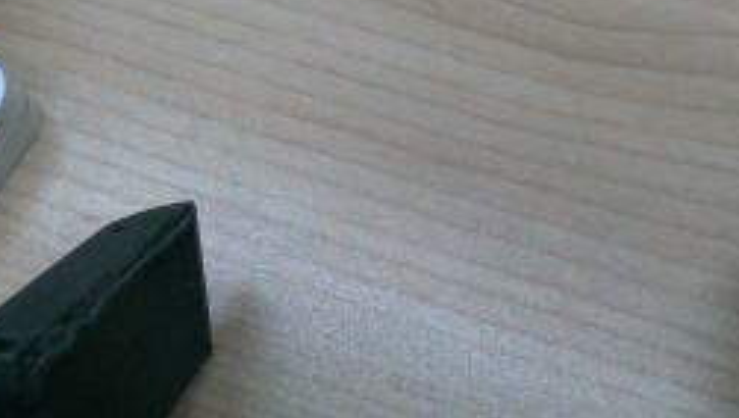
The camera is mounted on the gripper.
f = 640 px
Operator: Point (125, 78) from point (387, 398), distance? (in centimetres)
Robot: 7.8
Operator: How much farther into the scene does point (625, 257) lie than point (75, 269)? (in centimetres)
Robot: 2.9
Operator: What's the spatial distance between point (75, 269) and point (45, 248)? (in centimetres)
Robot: 4.7
